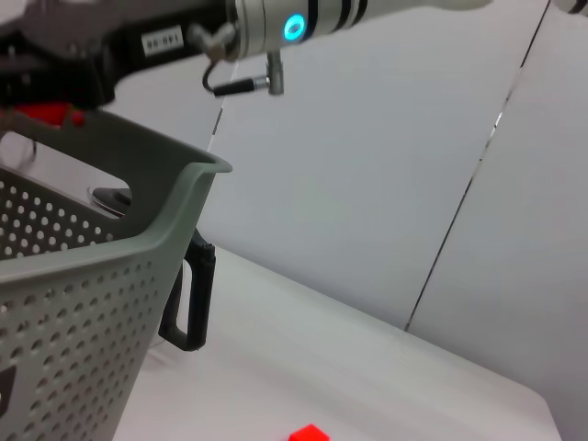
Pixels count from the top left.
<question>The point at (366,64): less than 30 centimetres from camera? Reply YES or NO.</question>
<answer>NO</answer>
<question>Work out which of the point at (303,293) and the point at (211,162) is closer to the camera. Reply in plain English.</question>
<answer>The point at (211,162) is the nearer one.</answer>
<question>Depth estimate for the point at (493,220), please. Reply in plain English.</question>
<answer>It's 79.0 centimetres away.</answer>
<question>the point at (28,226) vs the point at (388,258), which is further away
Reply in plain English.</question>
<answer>The more distant is the point at (388,258).</answer>
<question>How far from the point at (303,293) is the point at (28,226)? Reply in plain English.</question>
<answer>I get 49.0 centimetres.</answer>
